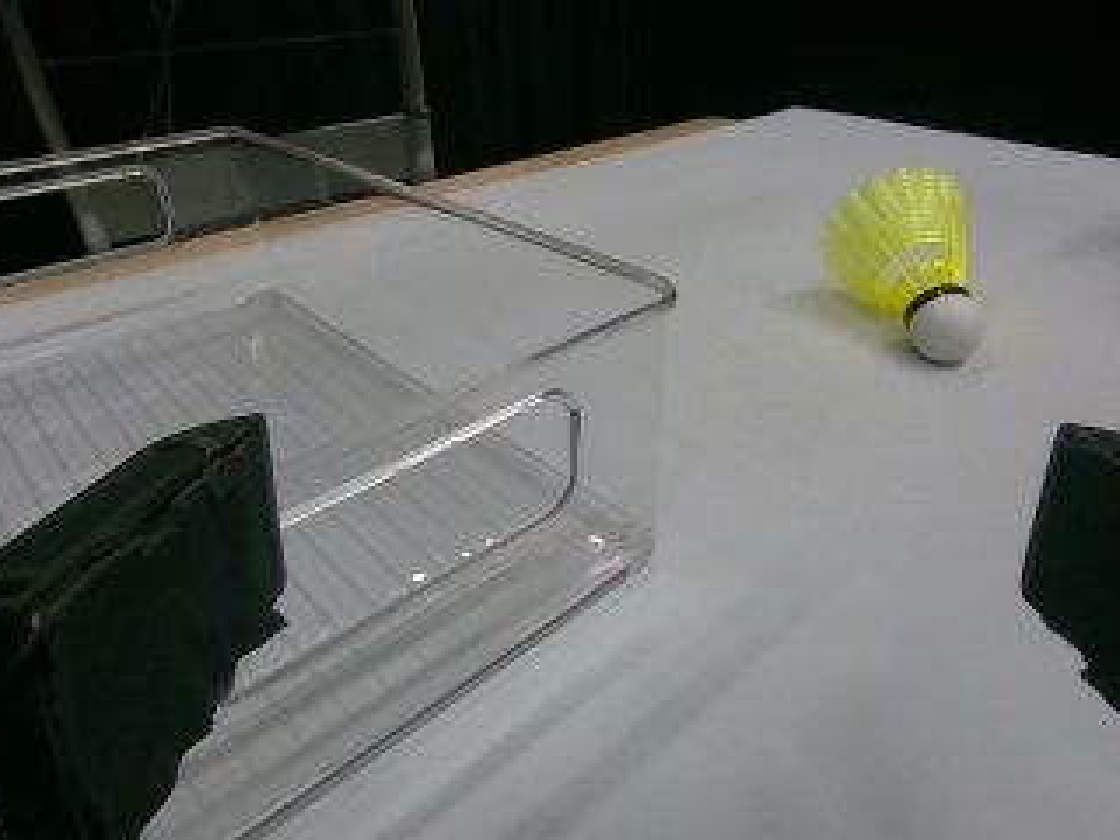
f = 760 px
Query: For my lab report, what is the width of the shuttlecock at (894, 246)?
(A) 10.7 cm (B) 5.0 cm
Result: (B) 5.0 cm
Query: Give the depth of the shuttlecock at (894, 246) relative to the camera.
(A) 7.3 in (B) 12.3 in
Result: (B) 12.3 in
